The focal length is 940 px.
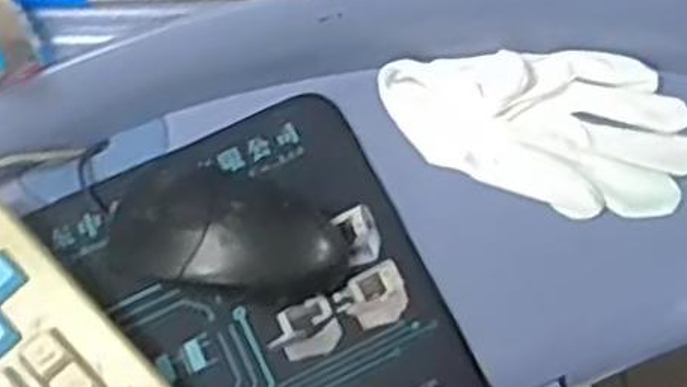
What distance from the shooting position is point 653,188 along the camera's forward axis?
1.500ft

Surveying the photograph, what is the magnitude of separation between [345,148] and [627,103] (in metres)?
0.147

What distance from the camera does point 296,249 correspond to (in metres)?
0.447

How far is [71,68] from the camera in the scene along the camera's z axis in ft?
1.548

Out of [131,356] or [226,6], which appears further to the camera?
[226,6]

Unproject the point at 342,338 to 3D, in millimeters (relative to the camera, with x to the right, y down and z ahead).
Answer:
(0, 69, 446)

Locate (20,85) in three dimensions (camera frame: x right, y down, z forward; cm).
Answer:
(-15.4, -5.1, 46.9)

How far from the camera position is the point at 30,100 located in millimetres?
472

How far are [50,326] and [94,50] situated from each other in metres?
0.137

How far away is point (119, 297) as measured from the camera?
0.462m

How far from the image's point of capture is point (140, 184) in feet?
1.583

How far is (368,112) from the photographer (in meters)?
0.489

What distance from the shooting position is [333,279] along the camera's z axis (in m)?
0.454

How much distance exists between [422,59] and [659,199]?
13.9 centimetres

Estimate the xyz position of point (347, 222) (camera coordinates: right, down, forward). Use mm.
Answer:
(2, 14, 467)

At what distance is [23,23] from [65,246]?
108mm

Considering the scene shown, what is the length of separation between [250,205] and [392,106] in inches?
3.76

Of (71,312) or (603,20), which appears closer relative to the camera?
(71,312)

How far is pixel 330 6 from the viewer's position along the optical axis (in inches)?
18.43

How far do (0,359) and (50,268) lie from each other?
0.147 ft
